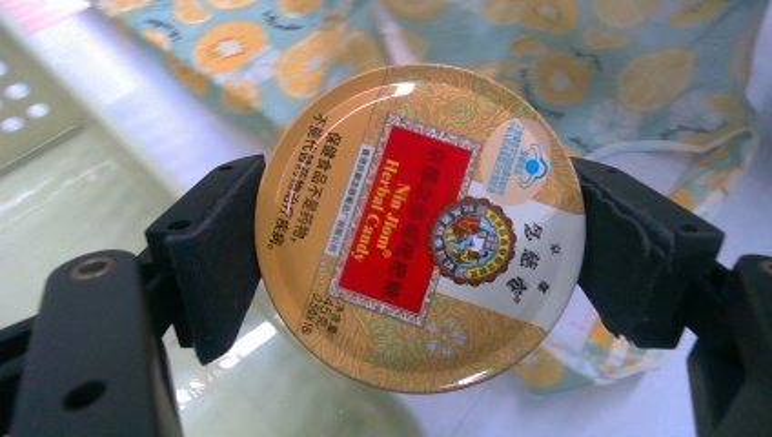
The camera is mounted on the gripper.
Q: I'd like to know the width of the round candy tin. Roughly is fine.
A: About 6 cm across.
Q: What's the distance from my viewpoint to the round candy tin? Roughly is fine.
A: Approximately 8 cm.
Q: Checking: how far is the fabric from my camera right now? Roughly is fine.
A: About 30 cm.
